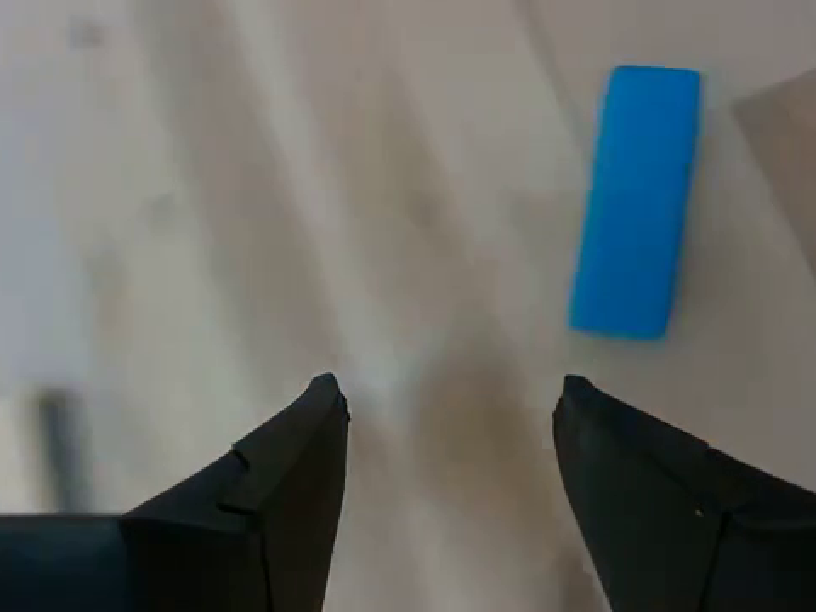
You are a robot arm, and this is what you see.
the smooth oblong blue block at (633, 235) horizontal side vs hand ... right
Image up/down needed from the gripper axis for the smooth oblong blue block at (633, 235) ... up
gripper advance needed to reach the smooth oblong blue block at (633, 235) ... 2 inches
